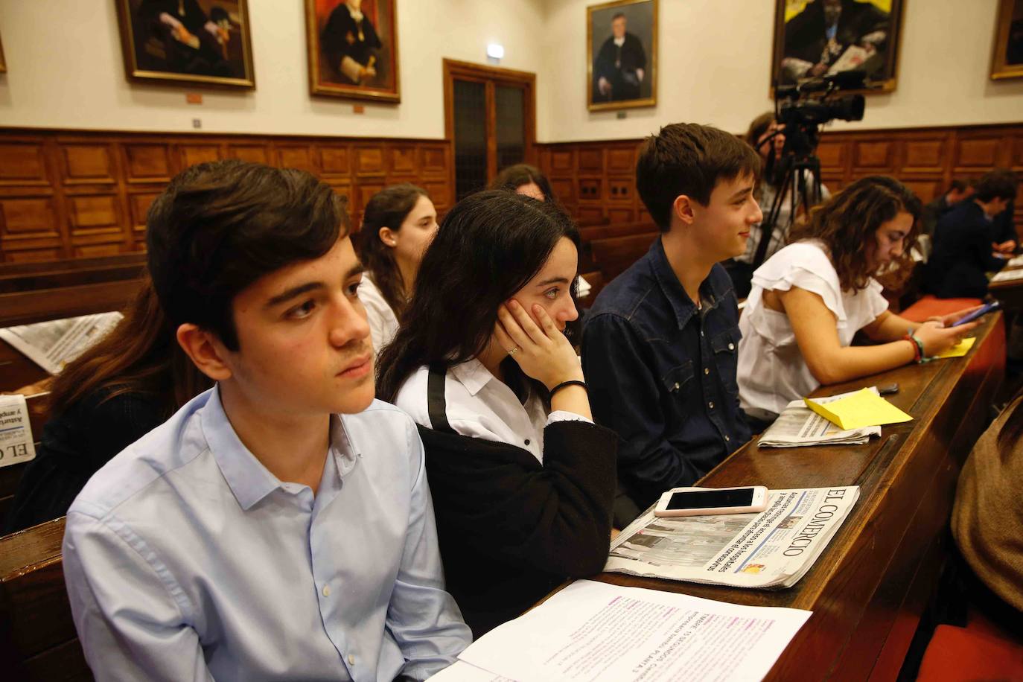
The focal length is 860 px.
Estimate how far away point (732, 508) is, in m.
1.091
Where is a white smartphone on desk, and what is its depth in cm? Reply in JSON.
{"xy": [711, 501], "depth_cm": 110.9}
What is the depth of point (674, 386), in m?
1.449
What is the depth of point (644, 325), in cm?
142.9
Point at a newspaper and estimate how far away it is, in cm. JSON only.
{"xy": [736, 541], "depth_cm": 101.7}
